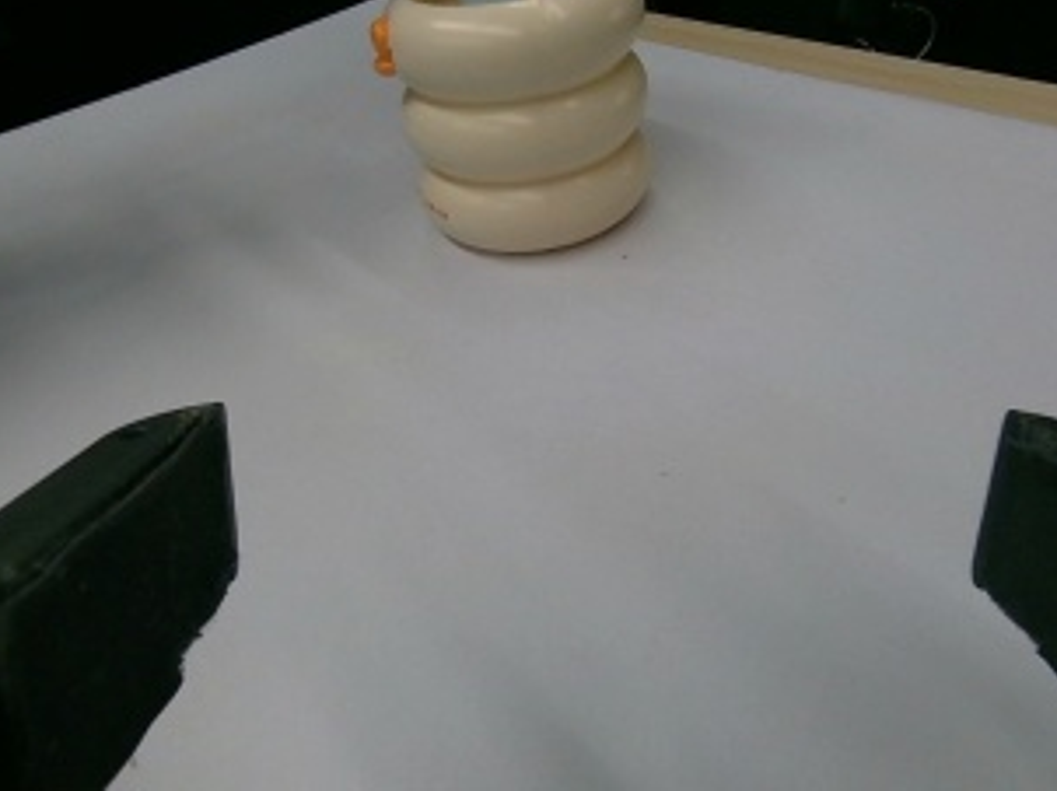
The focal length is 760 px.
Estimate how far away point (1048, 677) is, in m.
0.17
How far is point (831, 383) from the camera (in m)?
0.24
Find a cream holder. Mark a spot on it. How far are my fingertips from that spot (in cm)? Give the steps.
Where the fingertips would meet: pixel (587, 415), depth ≈ 11.2 cm
Cream holder: pixel (519, 71), depth ≈ 26.9 cm
Ahead = object depth - fingertip depth = 26.9 - 11.2 = 15.7 cm
Right of the fingertips ≈ -1.2 cm
Down from the fingertips ≈ -11.2 cm
Total distance = √(ahead² + right² + down²) = √(15.7² + (-1.2)² + (-11.2)²) = 19.3 cm
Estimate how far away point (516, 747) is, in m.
0.17
